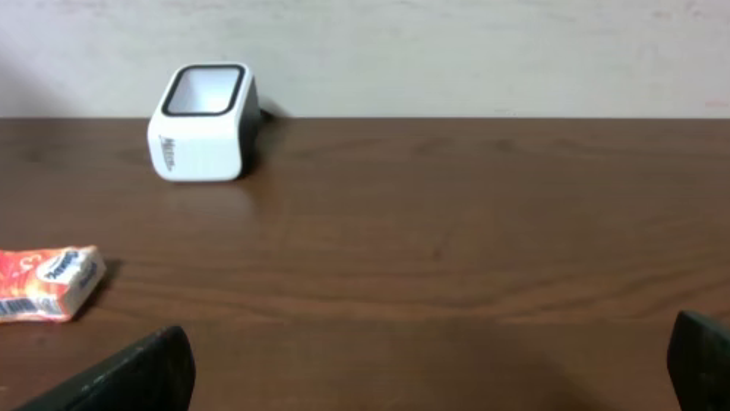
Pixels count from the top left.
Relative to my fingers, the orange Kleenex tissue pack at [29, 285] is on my left.
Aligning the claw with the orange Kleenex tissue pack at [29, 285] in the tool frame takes 0.256 m left and 0.114 m down.
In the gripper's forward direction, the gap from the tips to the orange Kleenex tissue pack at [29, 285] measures 0.179 m.
